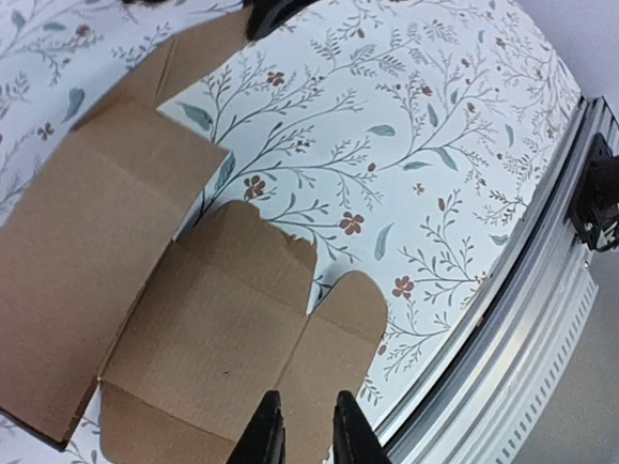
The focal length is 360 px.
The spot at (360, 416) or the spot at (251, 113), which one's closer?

spot at (360, 416)

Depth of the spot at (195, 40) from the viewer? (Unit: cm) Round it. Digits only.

16

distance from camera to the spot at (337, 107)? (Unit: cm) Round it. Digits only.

27

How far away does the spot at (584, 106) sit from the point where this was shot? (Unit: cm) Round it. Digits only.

44

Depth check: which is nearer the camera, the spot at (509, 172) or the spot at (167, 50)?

spot at (167, 50)

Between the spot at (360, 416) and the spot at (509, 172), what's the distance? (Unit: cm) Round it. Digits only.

33

